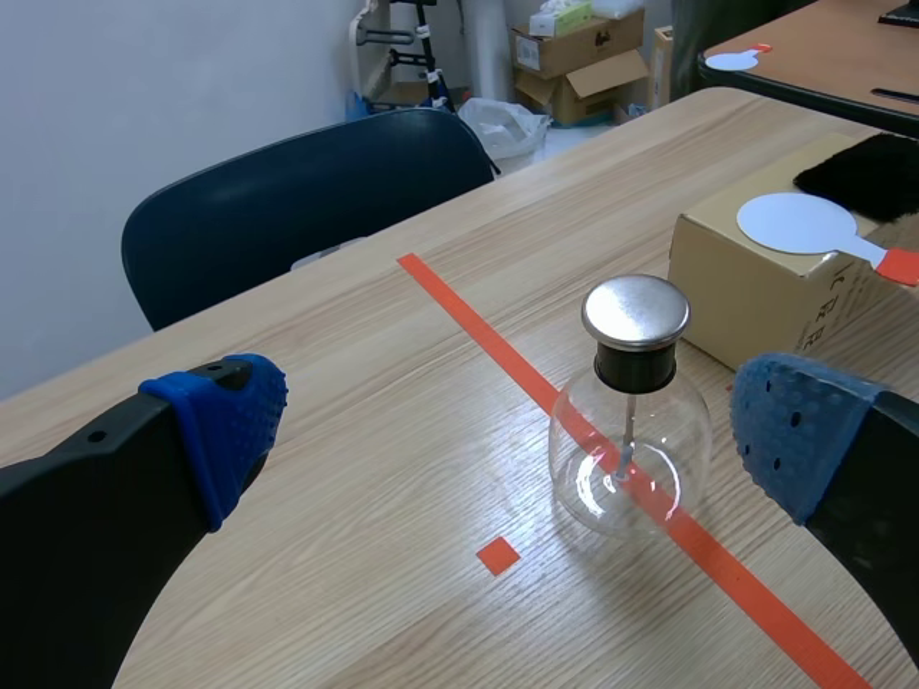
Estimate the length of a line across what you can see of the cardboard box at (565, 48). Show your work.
True size ≈ 49.6 cm
Opposite edges: (513, 55), (643, 38)
Size in pixels = √((643 − 513)² + (55 − 38)²) = 131 px
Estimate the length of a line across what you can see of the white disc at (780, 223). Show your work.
True size ≈ 7.2 cm
Opposite edges: (738, 223), (856, 223)
Size in pixels = 856 − 738 = 118 px
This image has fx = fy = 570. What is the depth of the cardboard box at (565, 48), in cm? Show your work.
Distance from the camera = focal length × true size ÷ size in pixels = 570 × 49.6 ÷ 131 = 215.8 cm
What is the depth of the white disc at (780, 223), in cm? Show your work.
Distance from the camera = focal length × true size ÷ size in pixels = 570 × 7.2 ÷ 118 = 34.8 cm
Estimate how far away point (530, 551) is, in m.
0.344
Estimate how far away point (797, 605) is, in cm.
30.1
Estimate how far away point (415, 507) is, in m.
0.377
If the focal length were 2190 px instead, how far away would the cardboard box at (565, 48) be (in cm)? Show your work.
Distance from the camera = focal length × true size ÷ size in pixels = 2190 × 49.6 ÷ 131 = 829.2 cm
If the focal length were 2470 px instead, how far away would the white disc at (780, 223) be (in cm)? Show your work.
Distance from the camera = focal length × true size ÷ size in pixels = 2470 × 7.2 ÷ 118 = 150.7 cm
